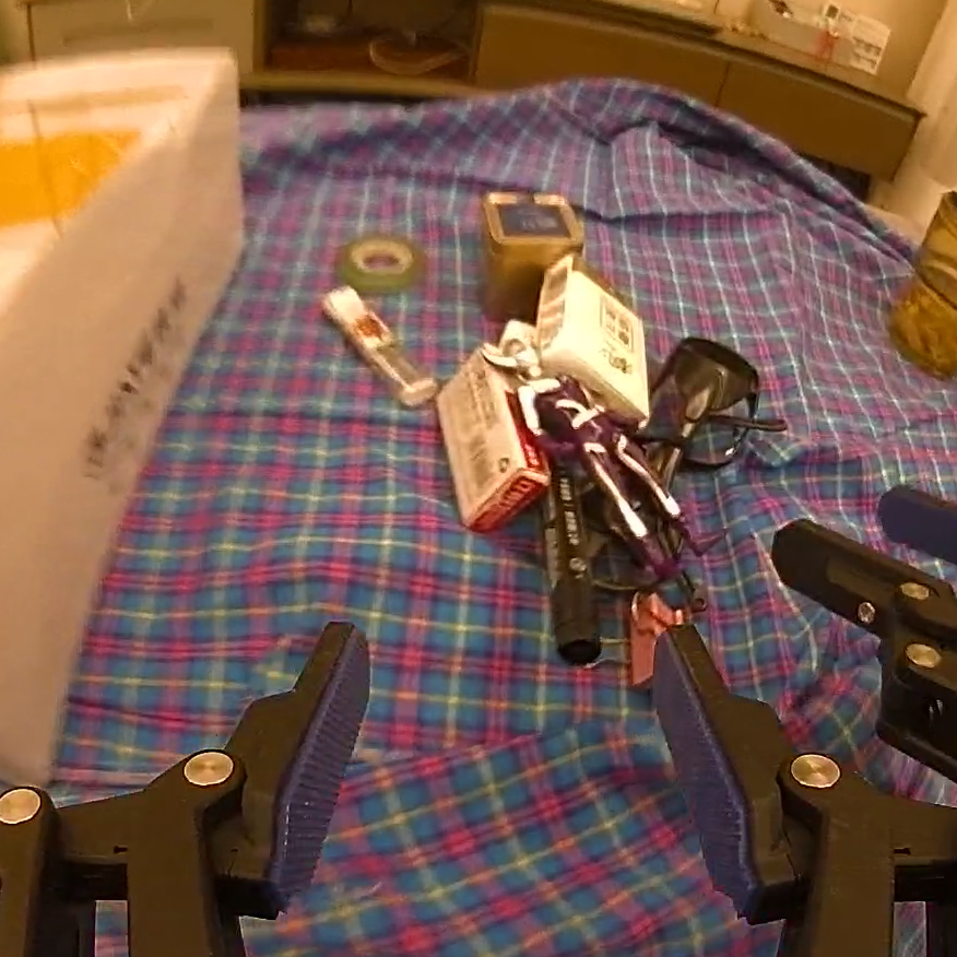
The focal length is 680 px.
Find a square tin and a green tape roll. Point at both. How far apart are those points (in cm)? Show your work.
Square tin: pixel (532, 249), depth ≈ 31.9 cm
Green tape roll: pixel (385, 262), depth ≈ 35.1 cm
Offset in the image plane ≈ 7.9 cm
Depth offset = 35.1 - 31.9 = 3.2 cm
Straight-line distance = sqrt(offset in the image plane^2 + depth offset^2) = sqrt(7.9^2 + 3.2^2) = 8.5 cm
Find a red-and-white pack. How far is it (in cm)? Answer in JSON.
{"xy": [491, 440], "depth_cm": 25.8}
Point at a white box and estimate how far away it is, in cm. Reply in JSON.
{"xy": [594, 337], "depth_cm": 28.9}
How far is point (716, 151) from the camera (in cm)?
52.4
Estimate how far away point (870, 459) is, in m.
0.303
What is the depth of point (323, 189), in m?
0.401
